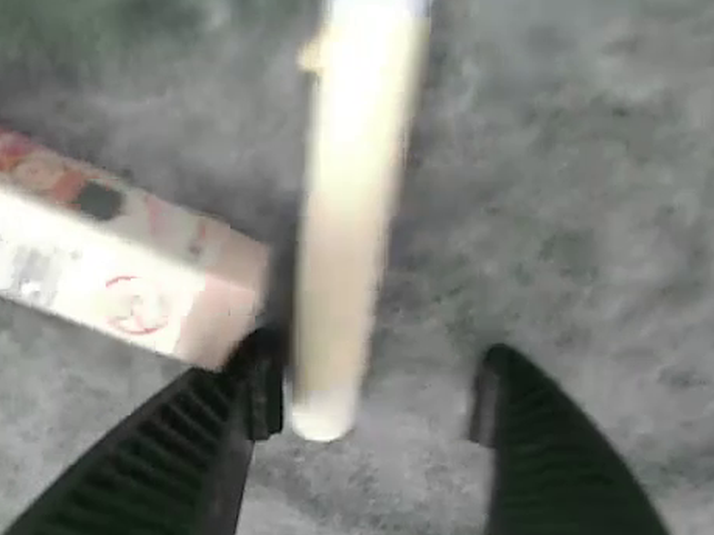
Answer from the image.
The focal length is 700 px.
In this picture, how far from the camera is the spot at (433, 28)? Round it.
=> 9 cm from the camera.
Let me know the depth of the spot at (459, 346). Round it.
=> The spot at (459, 346) sits about 12 cm away.
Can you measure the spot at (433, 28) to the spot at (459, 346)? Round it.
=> Looks like 5 cm.
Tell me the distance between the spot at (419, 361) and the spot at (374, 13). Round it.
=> They're about 6 cm apart.
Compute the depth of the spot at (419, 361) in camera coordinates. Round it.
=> About 12 cm.
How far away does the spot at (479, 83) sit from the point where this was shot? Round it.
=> The camera is 10 cm from the spot at (479, 83).
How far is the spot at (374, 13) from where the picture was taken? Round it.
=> 8 cm or so.
